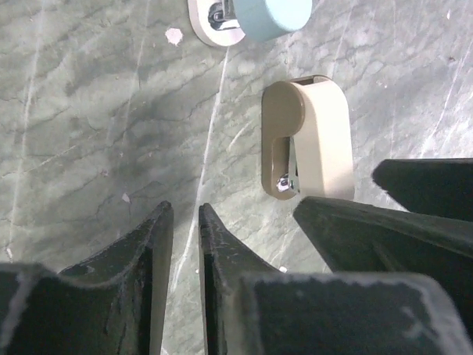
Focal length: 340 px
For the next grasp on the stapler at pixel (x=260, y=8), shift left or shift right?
Right
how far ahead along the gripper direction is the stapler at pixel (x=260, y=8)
2.4 centimeters
